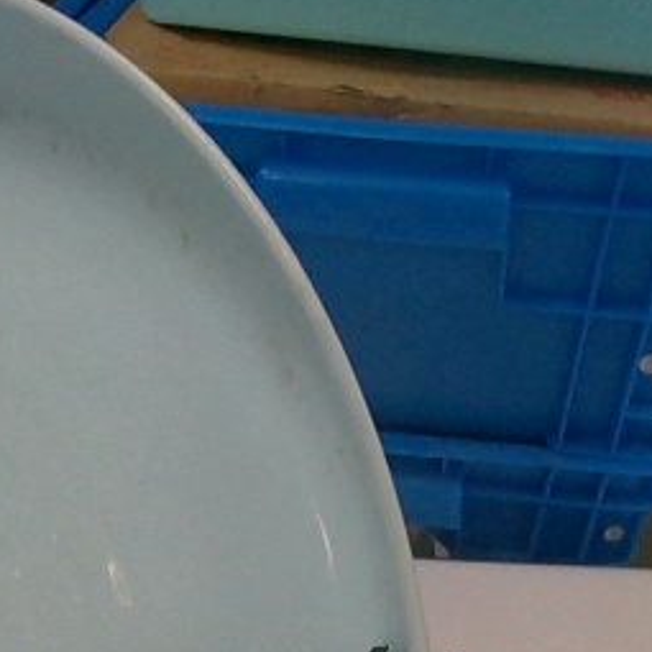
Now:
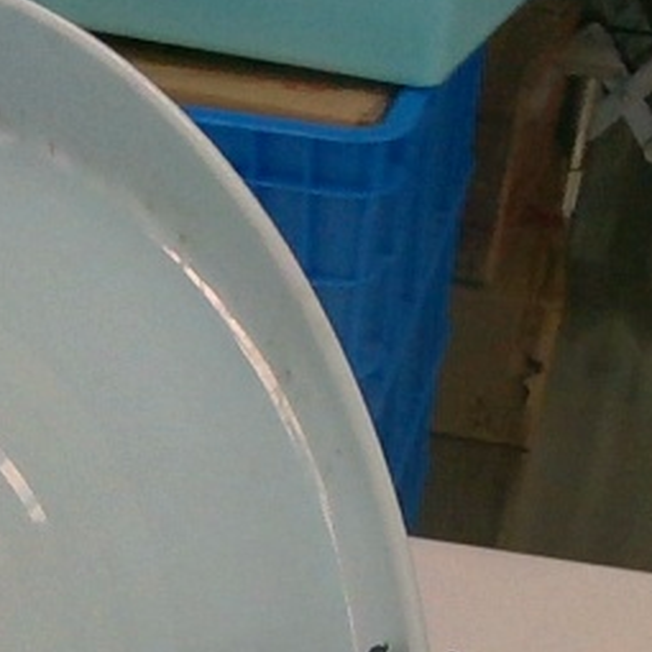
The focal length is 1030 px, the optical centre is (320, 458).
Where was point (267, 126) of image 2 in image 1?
[638, 151]
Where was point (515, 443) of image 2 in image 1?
hidden
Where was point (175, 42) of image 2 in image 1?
[455, 54]
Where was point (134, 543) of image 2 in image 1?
moved
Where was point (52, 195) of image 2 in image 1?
moved
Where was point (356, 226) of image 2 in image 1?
out of view
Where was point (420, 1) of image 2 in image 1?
out of view
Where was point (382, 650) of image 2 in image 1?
on the gripper
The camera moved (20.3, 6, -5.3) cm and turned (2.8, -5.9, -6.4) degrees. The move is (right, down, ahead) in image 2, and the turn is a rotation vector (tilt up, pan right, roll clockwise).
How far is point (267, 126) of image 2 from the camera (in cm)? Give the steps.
In image 1: (638, 151)
Lens distortion: small
Corrected for the turn = (638, 151) rotated by (-2.8, 5.9, 6.4) degrees = (784, 238)
Parallax in x = 784 - 267 = 517 px
Pixels from centre = 784 - 320 = 464 px
Depth = (focal length · move right - pixels from centre · move ahead) / parallax = (1030 · 20.3 - 464 · (-5.3)) / 517 = (20909 - (-2459.2)) / 517 = 23368.2 / 517 = 45.2 cm
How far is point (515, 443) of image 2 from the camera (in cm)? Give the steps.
In image 1: hidden, so can't triangulate
Depth ≈ 100.9 cm
